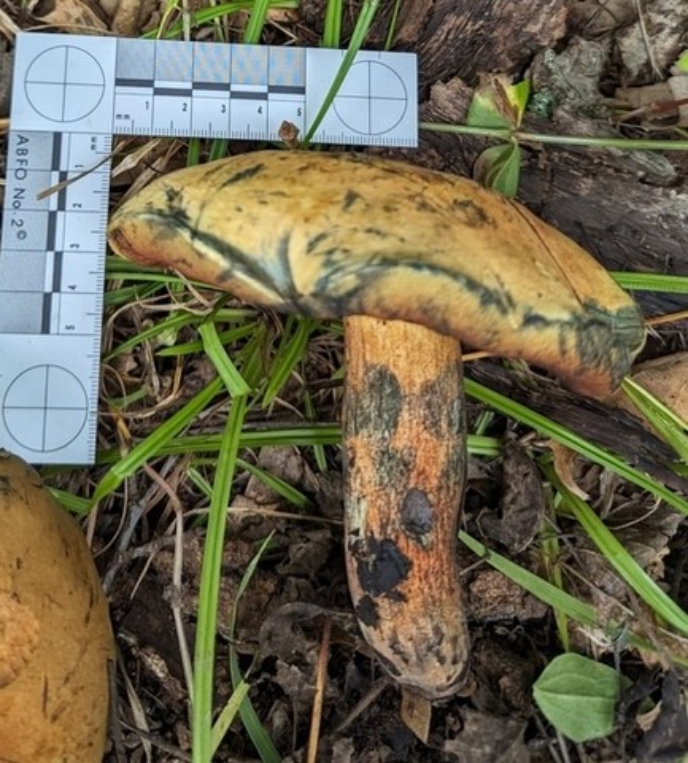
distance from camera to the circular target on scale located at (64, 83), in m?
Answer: 0.418 m
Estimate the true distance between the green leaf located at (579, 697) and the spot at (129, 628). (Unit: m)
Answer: 0.126 m
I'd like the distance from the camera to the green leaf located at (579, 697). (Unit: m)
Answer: 0.383 m
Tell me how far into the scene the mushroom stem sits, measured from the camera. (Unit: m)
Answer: 0.342 m
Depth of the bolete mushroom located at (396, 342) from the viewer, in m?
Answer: 0.336 m
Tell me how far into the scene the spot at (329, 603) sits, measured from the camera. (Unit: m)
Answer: 0.394 m
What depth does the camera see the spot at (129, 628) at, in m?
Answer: 0.393 m
